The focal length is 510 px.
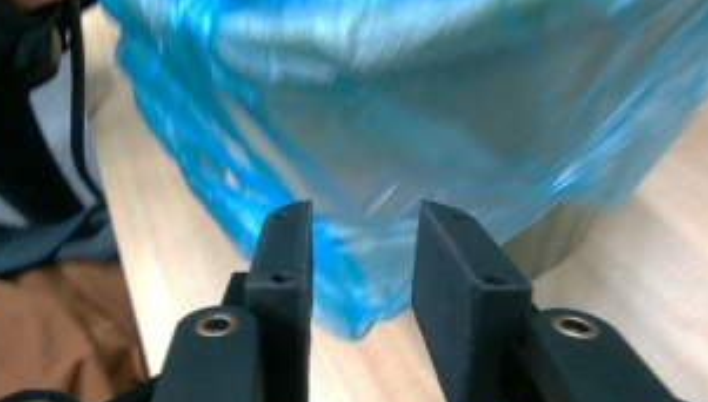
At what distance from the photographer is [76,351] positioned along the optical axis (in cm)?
30.2

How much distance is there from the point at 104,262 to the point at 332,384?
0.241 meters

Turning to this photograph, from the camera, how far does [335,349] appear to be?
10.75 inches

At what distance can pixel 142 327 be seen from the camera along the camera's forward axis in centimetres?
30.9

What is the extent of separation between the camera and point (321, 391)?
0.858 ft

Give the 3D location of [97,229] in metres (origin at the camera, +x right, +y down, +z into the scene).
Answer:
(-0.225, 0.025, 0.430)

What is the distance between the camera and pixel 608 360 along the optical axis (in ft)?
0.210

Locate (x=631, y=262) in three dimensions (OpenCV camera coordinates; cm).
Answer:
(13.9, 3.1, 26.7)

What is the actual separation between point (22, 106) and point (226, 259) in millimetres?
277

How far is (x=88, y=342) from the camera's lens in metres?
0.310

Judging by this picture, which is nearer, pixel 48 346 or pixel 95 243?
pixel 48 346

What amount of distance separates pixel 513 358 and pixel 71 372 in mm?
300

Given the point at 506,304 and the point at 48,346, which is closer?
the point at 506,304

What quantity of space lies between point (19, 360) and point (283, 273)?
31.7cm

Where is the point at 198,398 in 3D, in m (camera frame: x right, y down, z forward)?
(-0.017, 0.022, 0.054)

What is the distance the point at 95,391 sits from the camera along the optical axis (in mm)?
288

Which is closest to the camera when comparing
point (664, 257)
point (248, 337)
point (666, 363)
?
point (248, 337)

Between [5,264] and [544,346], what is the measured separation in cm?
43.0

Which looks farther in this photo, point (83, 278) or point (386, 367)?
point (83, 278)

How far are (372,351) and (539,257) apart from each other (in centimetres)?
9.6

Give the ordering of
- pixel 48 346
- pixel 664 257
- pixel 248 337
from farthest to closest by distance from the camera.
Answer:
pixel 48 346
pixel 664 257
pixel 248 337

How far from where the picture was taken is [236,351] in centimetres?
6.2

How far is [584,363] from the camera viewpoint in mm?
63
